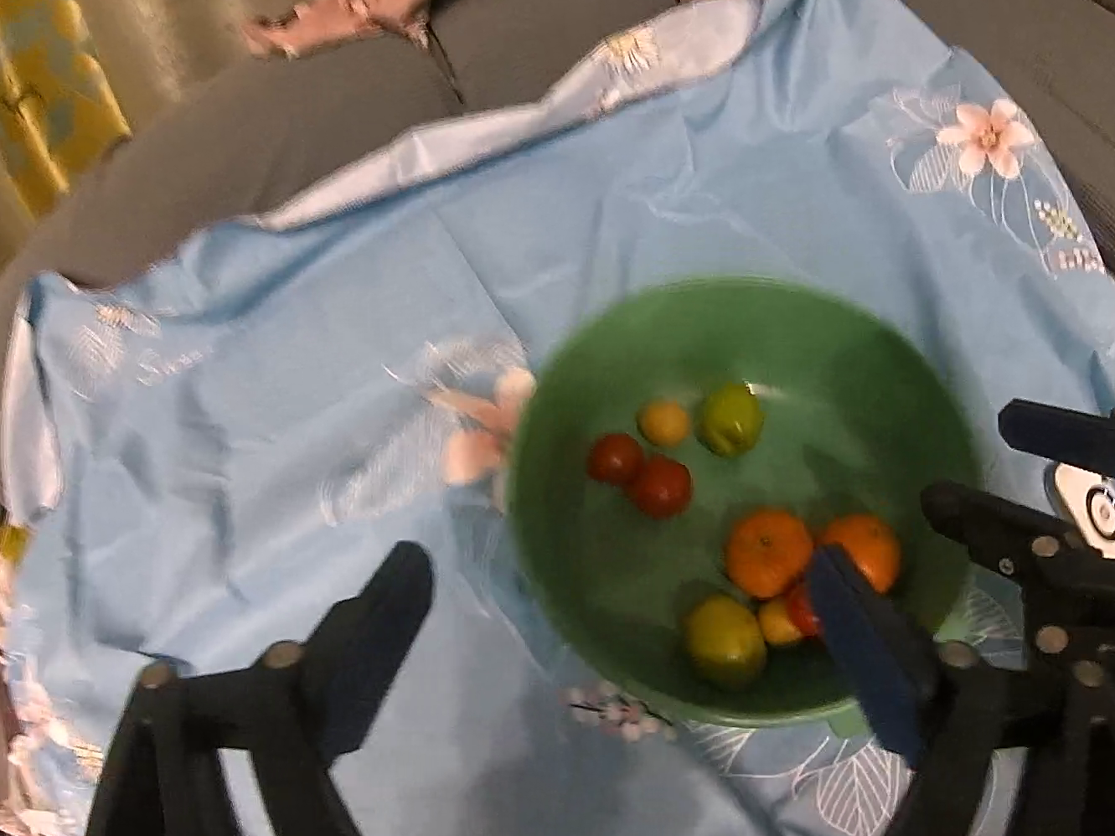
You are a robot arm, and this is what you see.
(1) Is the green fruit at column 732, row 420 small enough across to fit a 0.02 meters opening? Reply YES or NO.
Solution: NO
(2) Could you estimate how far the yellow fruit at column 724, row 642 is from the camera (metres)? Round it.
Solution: Approximately 0.20 meters
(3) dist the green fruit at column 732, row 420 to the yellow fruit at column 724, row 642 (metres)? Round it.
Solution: Approximately 0.11 meters
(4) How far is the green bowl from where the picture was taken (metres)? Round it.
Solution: Approximately 0.23 meters
